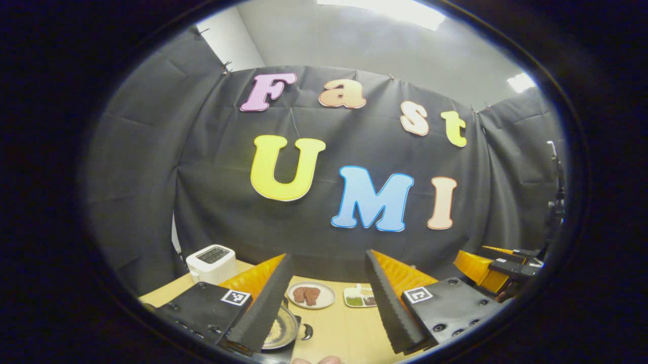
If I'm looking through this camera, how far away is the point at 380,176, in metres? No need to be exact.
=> ~0.78 m
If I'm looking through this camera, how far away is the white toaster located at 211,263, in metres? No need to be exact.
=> ~0.45 m
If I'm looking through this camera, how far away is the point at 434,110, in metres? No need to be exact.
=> ~0.80 m
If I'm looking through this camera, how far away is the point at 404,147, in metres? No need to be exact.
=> ~0.79 m
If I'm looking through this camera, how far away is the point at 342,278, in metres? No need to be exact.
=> ~0.72 m
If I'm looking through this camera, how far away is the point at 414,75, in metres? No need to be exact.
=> ~1.10 m
